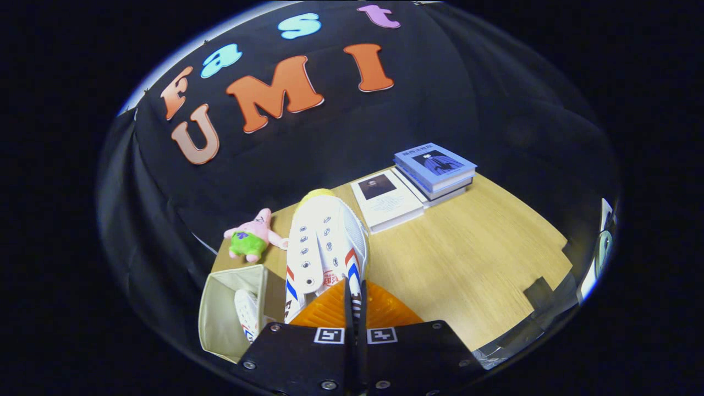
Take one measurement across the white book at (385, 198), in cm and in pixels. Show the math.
Physical size ≈ 16.7 cm
Edges: (360, 209), (409, 189)
Apparent size = sqrt((409 - 360)^2 + (209 - 189)^2) = 53 px
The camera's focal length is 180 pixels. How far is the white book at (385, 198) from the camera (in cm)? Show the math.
Distance = focal length * physical size / apparent size = 180 * 16.7 / 53 = 56.7 cm
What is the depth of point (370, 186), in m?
0.630
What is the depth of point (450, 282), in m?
0.293
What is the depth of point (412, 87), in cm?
61.2
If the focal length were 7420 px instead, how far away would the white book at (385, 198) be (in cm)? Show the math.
Distance = focal length * physical size / apparent size = 7420 * 16.7 / 53 = 2338.0 cm
